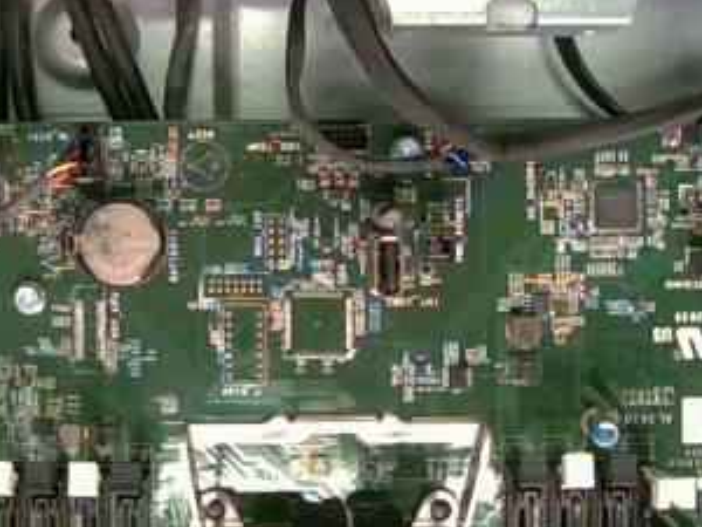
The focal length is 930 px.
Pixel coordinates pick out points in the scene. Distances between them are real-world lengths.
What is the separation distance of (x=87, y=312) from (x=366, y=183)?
0.251ft

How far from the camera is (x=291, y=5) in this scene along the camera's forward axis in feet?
0.785

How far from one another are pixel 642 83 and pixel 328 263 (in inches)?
3.77

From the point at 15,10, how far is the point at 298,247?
0.099 meters

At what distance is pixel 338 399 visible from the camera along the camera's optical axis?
0.768 feet

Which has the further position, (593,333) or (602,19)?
(593,333)

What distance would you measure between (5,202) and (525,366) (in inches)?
5.33

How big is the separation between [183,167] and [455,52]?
0.077 m

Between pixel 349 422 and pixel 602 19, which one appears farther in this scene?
pixel 349 422

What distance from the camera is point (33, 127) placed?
22.5 centimetres

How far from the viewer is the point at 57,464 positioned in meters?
0.220

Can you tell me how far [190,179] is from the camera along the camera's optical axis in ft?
0.748

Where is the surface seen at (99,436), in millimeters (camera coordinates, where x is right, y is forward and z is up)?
(-63, 231, -43)

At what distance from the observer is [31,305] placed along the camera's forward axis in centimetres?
22.7

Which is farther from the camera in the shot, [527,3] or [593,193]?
[593,193]

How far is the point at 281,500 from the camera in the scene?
23.0 cm

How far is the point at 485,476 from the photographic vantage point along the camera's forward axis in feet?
0.771

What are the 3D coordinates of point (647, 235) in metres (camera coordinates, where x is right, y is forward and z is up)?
(0.073, 0.235, 0.007)

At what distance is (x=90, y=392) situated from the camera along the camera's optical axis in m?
0.231

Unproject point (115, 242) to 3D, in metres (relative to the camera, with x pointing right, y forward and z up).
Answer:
(-0.057, 0.222, 0.005)

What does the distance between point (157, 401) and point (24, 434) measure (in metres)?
0.035
